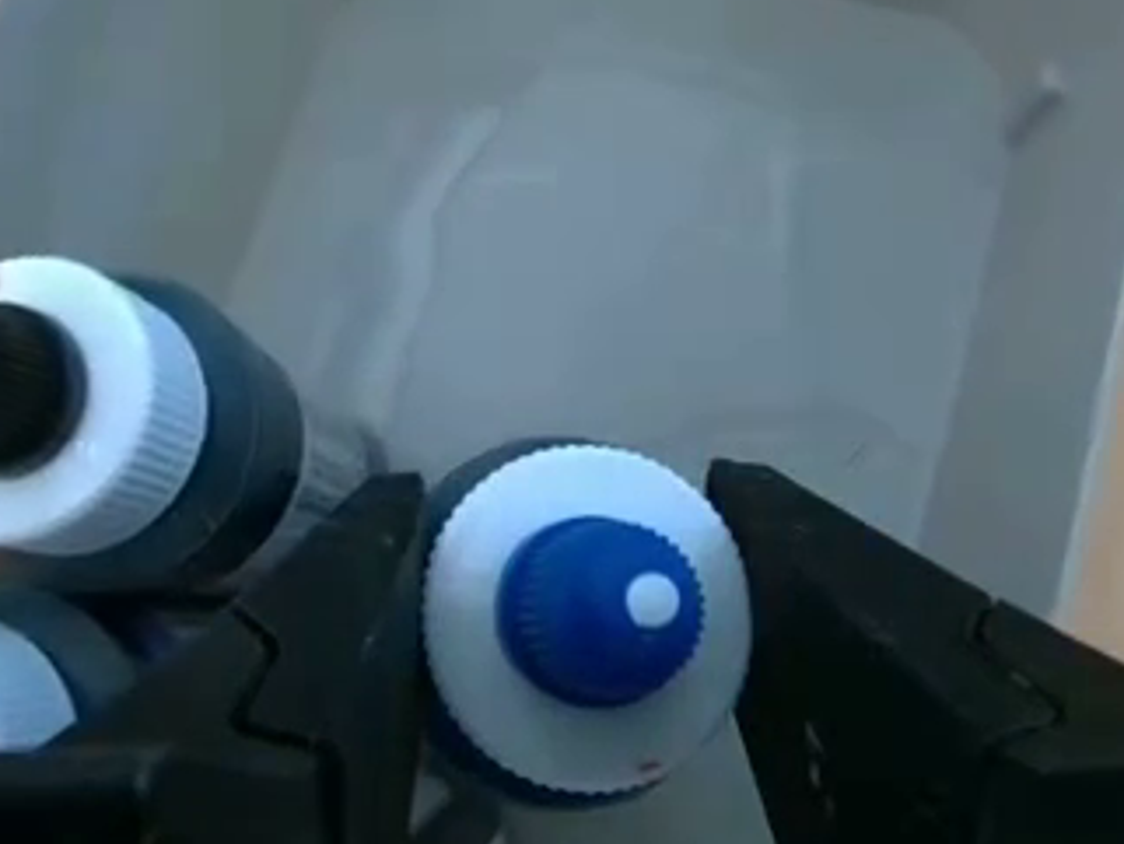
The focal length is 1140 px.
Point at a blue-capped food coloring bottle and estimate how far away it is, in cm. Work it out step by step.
Position in the image: (593, 611)
Edges: (588, 443), (588, 803)
Size in the image = 803 - 443 = 360 px
True size ~ 2.8 cm
Distance from the camera = focal length * true size / size in the image = 1140 * 2.8 / 360 = 8.9 cm
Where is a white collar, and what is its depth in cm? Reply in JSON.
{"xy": [481, 674], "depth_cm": 8.8}
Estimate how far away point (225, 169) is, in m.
0.21
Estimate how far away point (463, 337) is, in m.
0.20
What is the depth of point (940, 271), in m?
0.19
